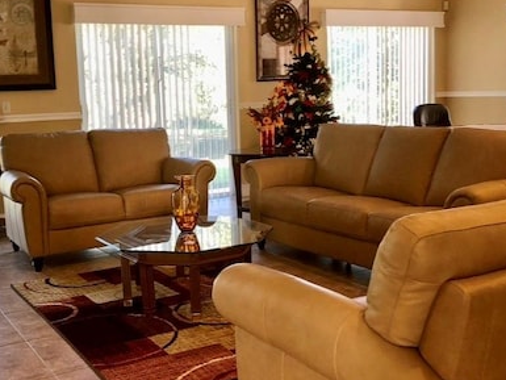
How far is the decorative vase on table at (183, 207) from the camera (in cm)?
382.6
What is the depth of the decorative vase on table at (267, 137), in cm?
645.7
